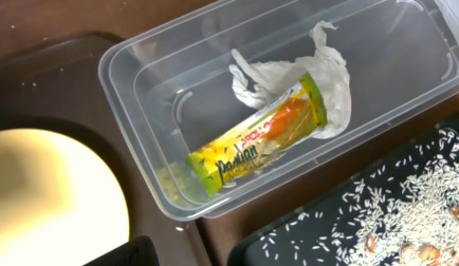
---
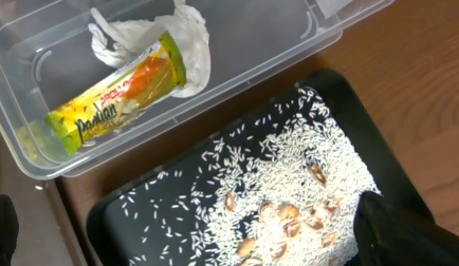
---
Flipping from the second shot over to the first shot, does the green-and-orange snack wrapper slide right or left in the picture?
right
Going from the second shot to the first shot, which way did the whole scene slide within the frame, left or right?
right
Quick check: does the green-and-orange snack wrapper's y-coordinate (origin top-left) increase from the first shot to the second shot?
no
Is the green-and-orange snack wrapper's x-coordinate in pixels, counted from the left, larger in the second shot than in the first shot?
no
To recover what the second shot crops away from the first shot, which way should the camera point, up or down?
up
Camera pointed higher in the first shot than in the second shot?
yes
